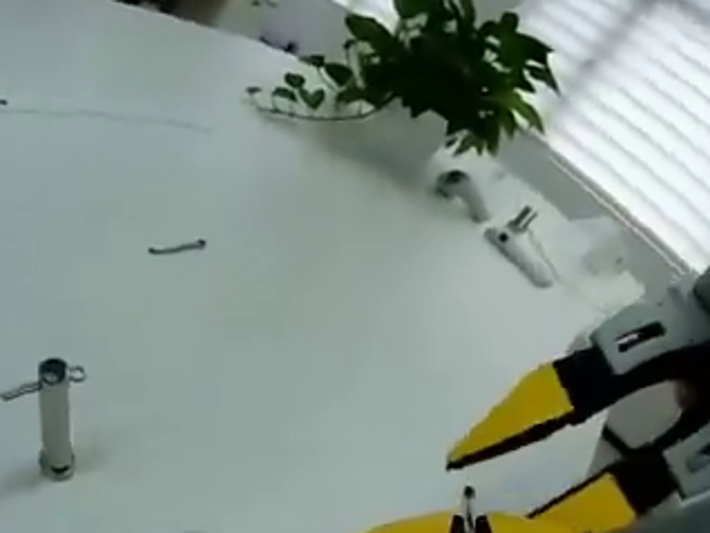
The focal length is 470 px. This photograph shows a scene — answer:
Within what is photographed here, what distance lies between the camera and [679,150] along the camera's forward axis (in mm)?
1853

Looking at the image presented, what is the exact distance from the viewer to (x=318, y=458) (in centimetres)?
25.8

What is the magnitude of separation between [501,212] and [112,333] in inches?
37.84

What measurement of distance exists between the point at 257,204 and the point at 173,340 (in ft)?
0.724

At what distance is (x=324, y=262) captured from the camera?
0.449 m

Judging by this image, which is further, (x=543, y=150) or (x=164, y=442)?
(x=543, y=150)

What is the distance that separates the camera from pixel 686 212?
1.863 m

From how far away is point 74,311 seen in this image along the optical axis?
0.247 metres

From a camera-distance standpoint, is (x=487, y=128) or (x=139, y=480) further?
(x=487, y=128)

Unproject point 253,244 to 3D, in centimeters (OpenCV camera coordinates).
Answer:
(-8.9, -2.0, 40.7)

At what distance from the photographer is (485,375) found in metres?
0.432

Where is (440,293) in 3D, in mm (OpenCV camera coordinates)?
(97, 30, 529)

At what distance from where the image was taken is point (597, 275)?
3.963 feet

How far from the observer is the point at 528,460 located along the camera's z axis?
350mm

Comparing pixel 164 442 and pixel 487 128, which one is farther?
pixel 487 128

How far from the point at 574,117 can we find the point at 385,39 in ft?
5.976

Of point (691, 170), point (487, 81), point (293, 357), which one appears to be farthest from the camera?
point (691, 170)

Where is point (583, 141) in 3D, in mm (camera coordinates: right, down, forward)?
(1124, -660, 2137)

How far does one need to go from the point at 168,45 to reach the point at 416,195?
0.540 m

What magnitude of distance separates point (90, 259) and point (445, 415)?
28.5cm

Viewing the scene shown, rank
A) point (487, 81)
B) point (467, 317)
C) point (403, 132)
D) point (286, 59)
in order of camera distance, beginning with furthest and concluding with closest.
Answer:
1. point (286, 59)
2. point (403, 132)
3. point (487, 81)
4. point (467, 317)

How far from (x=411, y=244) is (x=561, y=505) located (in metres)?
0.492

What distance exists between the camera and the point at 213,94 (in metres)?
0.660
